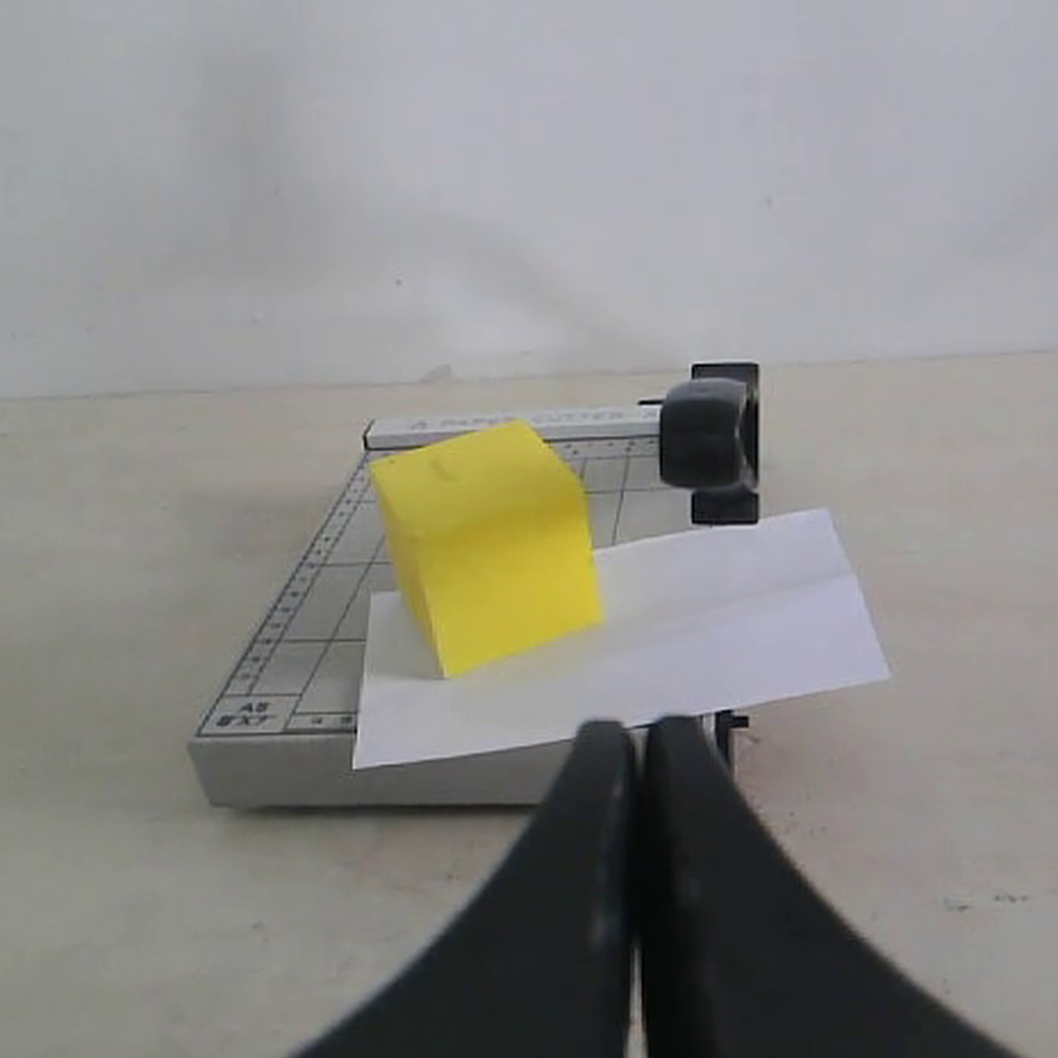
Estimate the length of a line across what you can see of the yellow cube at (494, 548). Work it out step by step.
Actual span ~ 8.2 cm
Opposite edges: (462, 435), (523, 650)
Span in the image = sqrt((523 - 462)**2 + (650 - 435)**2) = 223 px
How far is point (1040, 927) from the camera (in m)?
0.329
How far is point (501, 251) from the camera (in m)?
0.659
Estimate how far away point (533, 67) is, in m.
0.600
